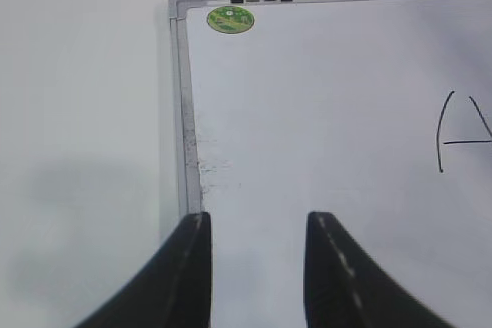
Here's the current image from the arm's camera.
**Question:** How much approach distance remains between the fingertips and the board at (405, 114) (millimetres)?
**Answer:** 344 millimetres.

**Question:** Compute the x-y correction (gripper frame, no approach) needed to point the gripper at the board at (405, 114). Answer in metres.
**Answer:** 0.145 metres to the right / 0.090 metres down.

